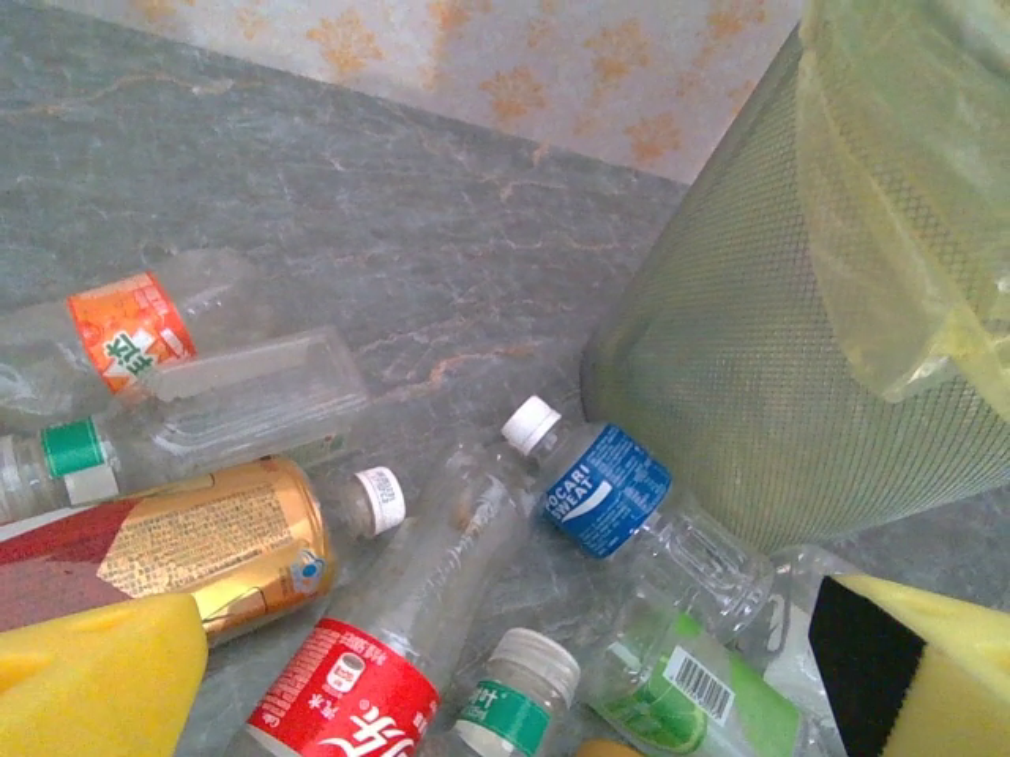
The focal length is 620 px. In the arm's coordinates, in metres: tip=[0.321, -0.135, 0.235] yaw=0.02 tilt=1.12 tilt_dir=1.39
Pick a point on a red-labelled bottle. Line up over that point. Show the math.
Red-labelled bottle: at (351, 694)
Spot straight below the gripper: (333, 732)
Offset right in the picture ≈ 0.004 m
Offset up in the picture ≈ 0.012 m
Picture right, in the arm's axes = (cos(yaw), sin(yaw)) = (cos(0.02), sin(0.02)) = (1.000, 0.020)
Picture up, in the arm's axes = (-sin(yaw), cos(yaw)) = (-0.020, 1.000)
Move = offset right · picture right + offset up · picture up = 0.004 · (1.000, 0.020) + 0.012 · (-0.020, 1.000) = (0.004, 0.012) m
New position = tip + move = (0.321, -0.135) + (0.004, 0.012) = (0.325, -0.123) m
Length of the move = √(0.004² + 0.012²) = 0.013 m
Already lined up (within 0.02 m)? 0.013 < 0.02, so yes
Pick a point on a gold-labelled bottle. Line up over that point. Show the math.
Gold-labelled bottle: at (207, 538)
Spot straight below the gripper: (333, 732)
Offset right in the picture ≈ -0.058 m
Offset up in the picture ≈ 0.061 m
Picture right, in the arm's axes = (cos(yaw), sin(yaw)) = (cos(0.02), sin(0.02)) = (1.000, 0.020)
Picture up, in the arm's axes = (-sin(yaw), cos(yaw)) = (-0.020, 1.000)
Move = offset right · picture right + offset up · picture up = -0.058 · (1.000, 0.020) + 0.061 · (-0.020, 1.000) = (-0.059, 0.060) m
New position = tip + move = (0.321, -0.135) + (-0.059, 0.060) = (0.262, -0.075) m
Length of the move = √((-0.059)² + 0.060²) = 0.084 m
Already lined up (within 0.02 m)? 0.084 ≥ 0.02, so no
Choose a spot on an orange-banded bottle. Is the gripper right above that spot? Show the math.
Orange-banded bottle: at (134, 331)
Spot straight below the gripper: (333, 732)
Offset right in the picture ≈ -0.114 m
Offset up in the picture ≈ 0.155 m
Picture right, in the arm's axes = (cos(yaw), sin(yaw)) = (cos(0.02), sin(0.02)) = (1.000, 0.020)
Picture up, in the arm's axes = (-sin(yaw), cos(yaw)) = (-0.020, 1.000)
Move = offset right · picture right + offset up · picture up = -0.114 · (1.000, 0.020) + 0.155 · (-0.020, 1.000) = (-0.117, 0.153) m
New position = tip + move = (0.321, -0.135) + (-0.117, 0.153) = (0.204, 0.018) m
Length of the move = √((-0.117)² + 0.153²) = 0.193 m
Lined up (within 0.02 m)? 0.193 ≥ 0.02, so no
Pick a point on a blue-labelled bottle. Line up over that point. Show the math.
Blue-labelled bottle: at (603, 491)
Spot straight below the gripper: (333, 732)
Offset right in the picture ≈ 0.118 m
Offset up in the picture ≈ 0.114 m
Picture right, in the arm's axes = (cos(yaw), sin(yaw)) = (cos(0.02), sin(0.02)) = (1.000, 0.020)
Picture up, in the arm's axes = (-sin(yaw), cos(yaw)) = (-0.020, 1.000)
Move = offset right · picture right + offset up · picture up = 0.118 · (1.000, 0.020) + 0.114 · (-0.020, 1.000) = (0.116, 0.116) m
New position = tip + move = (0.321, -0.135) + (0.116, 0.116) = (0.437, -0.019) m
Length of the move = √(0.116² + 0.116²) = 0.164 m
Already lined up (within 0.02 m)? 0.164 ≥ 0.02, so no
